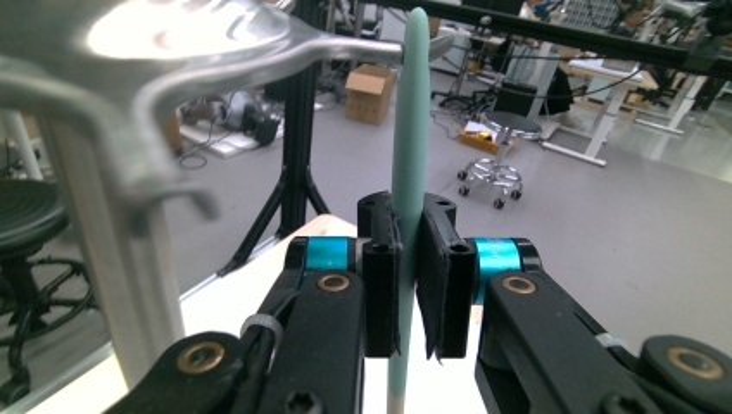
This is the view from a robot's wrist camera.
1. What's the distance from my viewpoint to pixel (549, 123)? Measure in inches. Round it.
About 140 inches.
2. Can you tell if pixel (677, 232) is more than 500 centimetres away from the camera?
Nope.
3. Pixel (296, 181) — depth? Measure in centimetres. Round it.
About 140 centimetres.
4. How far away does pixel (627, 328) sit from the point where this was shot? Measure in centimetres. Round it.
About 151 centimetres.
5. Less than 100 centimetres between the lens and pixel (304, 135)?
Nope.
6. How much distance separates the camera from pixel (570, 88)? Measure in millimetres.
About 3445 millimetres.
